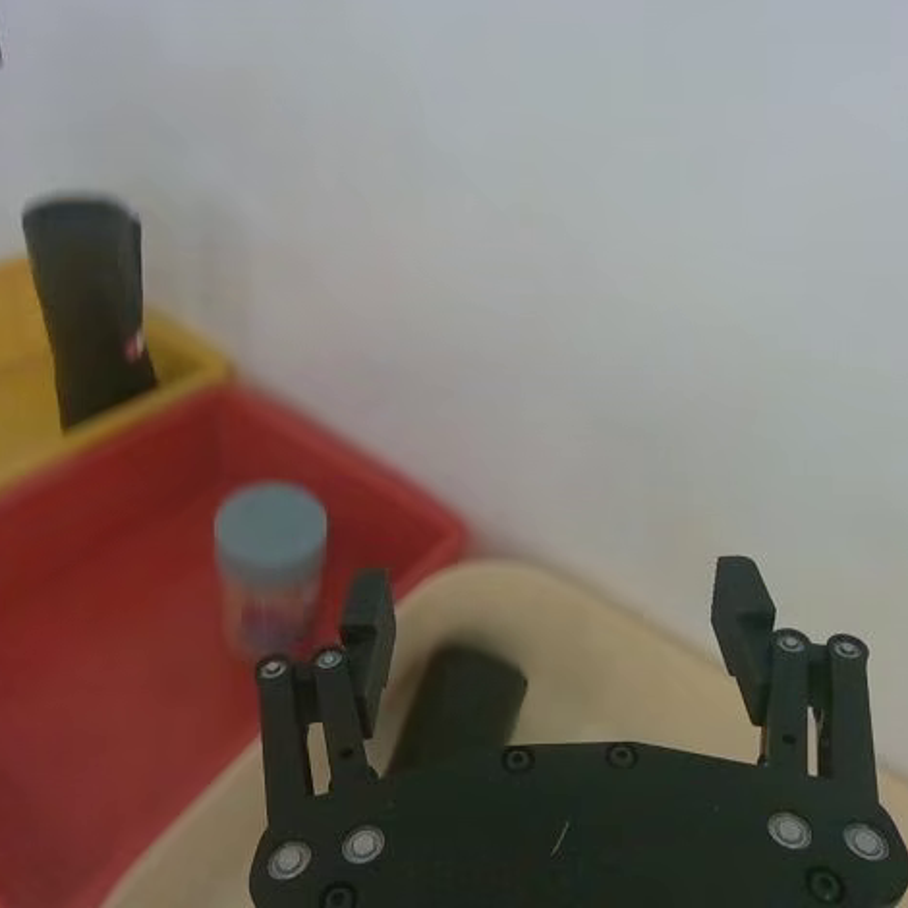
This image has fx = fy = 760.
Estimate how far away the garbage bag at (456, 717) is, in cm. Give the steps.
Physical size ≈ 4.7 cm
Opposite edges: (412, 702), (509, 736)
Apparent size = √((509 − 412)² + (736 − 702)²) = 103 px
Depth = focal length × physical size ÷ apparent size = 760 × 4.7 ÷ 103 = 34.7 cm
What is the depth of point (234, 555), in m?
0.32
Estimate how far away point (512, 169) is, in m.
0.30
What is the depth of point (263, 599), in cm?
33.7
